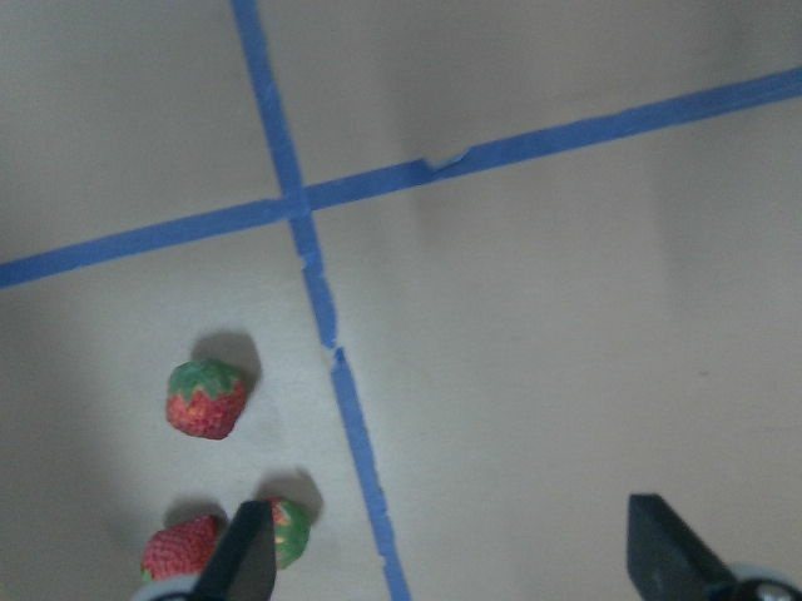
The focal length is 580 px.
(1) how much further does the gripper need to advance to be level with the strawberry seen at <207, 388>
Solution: 7.1 cm
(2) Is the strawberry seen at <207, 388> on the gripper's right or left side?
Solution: left
